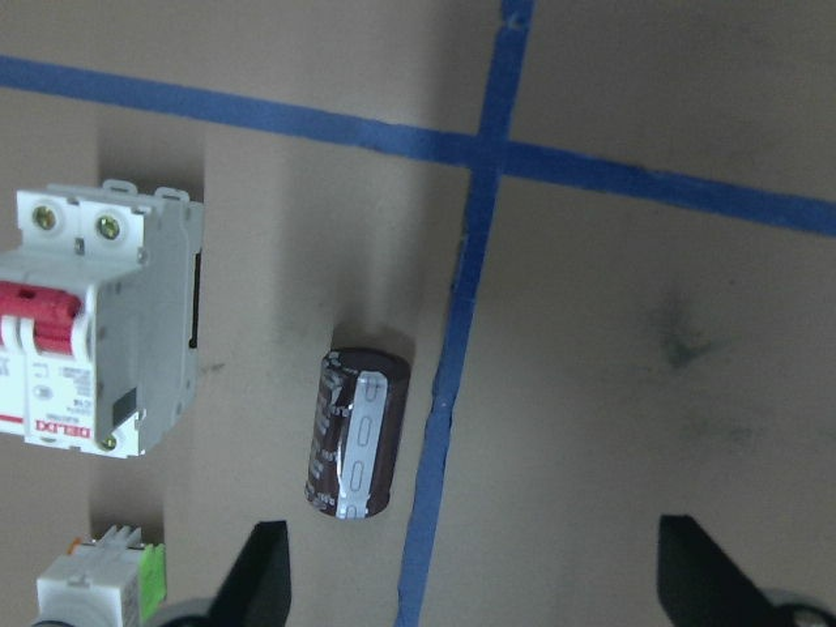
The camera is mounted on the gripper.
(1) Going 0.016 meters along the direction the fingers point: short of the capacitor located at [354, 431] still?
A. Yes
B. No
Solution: A
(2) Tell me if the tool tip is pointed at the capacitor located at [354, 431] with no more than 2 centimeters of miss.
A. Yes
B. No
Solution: B
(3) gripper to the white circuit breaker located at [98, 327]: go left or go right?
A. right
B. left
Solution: B
